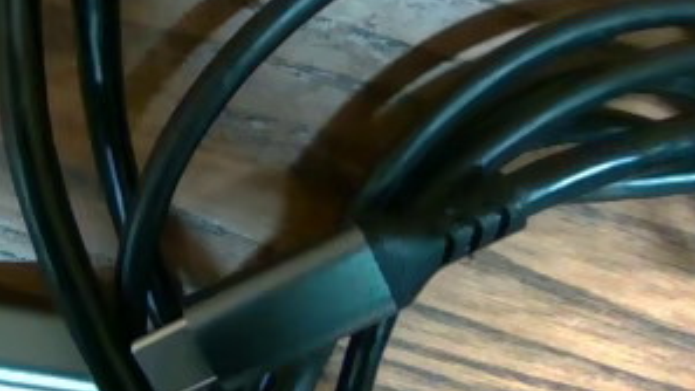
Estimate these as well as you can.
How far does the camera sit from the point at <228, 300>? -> 7.9 cm.
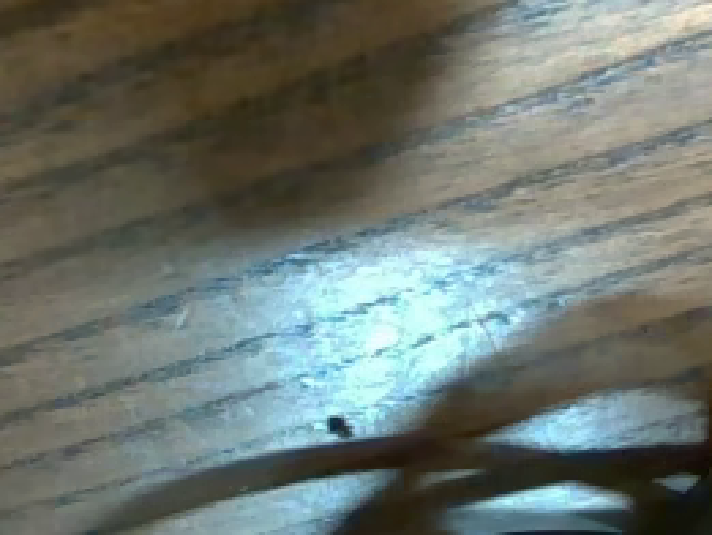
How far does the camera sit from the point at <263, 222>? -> 7.8 cm.
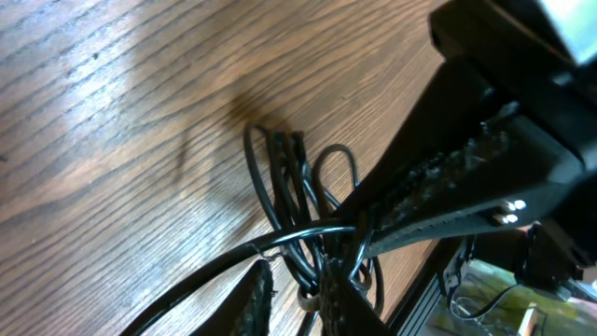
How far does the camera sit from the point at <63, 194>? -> 14.5 cm.
